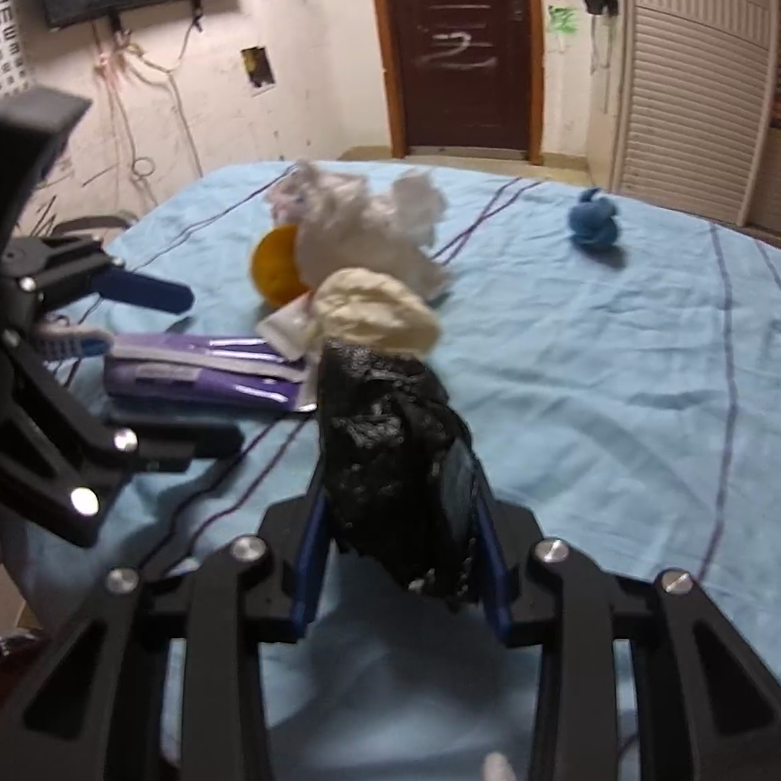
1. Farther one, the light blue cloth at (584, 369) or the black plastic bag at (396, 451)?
The light blue cloth.
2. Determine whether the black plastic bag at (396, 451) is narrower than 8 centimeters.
Yes.
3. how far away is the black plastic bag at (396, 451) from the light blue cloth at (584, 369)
113 millimeters.
